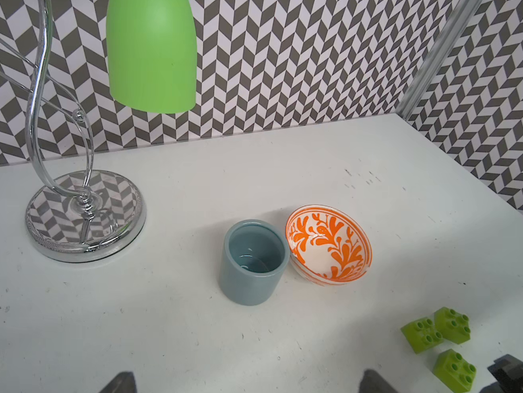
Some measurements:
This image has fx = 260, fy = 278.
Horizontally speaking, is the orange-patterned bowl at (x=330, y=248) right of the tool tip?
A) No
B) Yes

B) Yes

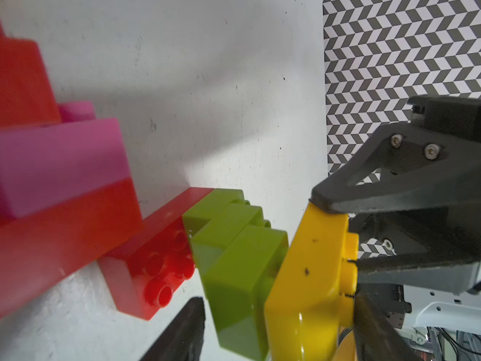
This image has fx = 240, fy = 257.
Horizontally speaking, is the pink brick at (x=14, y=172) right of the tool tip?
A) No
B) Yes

A) No

